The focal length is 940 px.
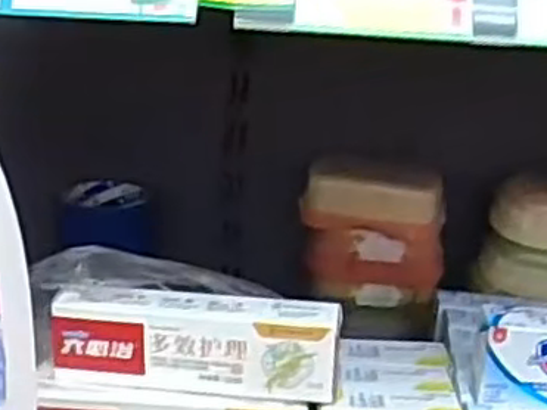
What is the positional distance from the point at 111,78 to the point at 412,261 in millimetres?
326

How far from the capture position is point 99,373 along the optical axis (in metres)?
0.642

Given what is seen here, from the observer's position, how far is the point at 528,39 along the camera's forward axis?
497 millimetres

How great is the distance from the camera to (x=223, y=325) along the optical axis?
2.046 feet

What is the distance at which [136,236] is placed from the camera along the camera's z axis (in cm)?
93.8

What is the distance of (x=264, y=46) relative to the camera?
89.1cm

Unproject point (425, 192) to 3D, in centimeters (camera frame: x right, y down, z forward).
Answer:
(13.6, -1.1, 84.4)

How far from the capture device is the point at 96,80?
87.3cm

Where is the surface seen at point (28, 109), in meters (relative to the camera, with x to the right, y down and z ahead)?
(-0.224, -0.087, 0.857)

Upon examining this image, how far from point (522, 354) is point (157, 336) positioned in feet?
0.801

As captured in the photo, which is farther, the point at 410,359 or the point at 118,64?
the point at 118,64

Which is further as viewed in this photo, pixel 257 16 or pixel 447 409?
pixel 447 409

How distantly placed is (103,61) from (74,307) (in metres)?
0.312

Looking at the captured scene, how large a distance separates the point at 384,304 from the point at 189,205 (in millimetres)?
220

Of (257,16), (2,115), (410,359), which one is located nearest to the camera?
(257,16)

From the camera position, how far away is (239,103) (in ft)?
3.005

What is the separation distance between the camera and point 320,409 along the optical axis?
63.3cm

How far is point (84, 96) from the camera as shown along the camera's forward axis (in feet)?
2.869

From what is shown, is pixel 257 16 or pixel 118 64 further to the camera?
pixel 118 64

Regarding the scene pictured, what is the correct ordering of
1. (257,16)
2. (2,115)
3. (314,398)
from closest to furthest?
(257,16) → (314,398) → (2,115)

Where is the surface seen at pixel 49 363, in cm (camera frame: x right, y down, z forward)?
(-15.6, 11.0, 65.0)

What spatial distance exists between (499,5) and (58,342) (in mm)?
359

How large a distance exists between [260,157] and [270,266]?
11.5 cm
